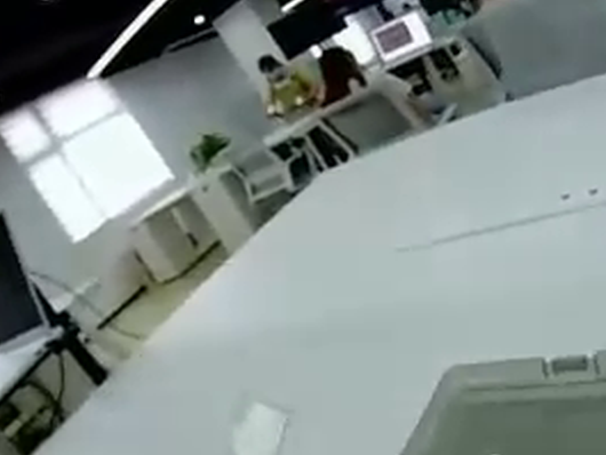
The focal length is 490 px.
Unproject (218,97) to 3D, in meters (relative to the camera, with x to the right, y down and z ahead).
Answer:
(-1.124, -1.843, 6.503)

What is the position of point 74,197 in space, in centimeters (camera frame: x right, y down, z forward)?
(-244.7, -40.3, 483.8)

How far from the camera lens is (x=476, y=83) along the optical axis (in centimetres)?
207.2

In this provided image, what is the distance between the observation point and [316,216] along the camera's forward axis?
953mm

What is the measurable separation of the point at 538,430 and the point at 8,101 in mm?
5771

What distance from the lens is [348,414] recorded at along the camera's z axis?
0.348 metres

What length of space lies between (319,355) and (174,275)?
4.564 m

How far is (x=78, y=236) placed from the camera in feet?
15.605

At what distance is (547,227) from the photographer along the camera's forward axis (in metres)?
0.445

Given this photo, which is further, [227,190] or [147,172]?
[147,172]

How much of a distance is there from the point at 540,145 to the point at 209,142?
4061 millimetres

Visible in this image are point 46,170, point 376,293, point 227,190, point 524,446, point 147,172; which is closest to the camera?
point 524,446

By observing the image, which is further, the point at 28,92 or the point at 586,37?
the point at 28,92

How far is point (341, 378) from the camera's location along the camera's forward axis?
39.9 centimetres

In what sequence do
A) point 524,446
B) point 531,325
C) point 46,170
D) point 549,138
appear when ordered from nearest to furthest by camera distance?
point 524,446 → point 531,325 → point 549,138 → point 46,170

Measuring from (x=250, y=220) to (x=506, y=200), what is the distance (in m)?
3.519

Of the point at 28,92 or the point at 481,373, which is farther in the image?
the point at 28,92

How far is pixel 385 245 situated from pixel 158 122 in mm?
5677

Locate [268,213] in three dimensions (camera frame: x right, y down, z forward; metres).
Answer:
(-0.286, -0.118, 4.078)

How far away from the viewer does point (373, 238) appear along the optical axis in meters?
0.669

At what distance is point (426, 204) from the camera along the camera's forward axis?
2.245 ft

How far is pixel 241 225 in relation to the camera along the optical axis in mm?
4030

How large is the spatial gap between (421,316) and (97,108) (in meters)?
5.732
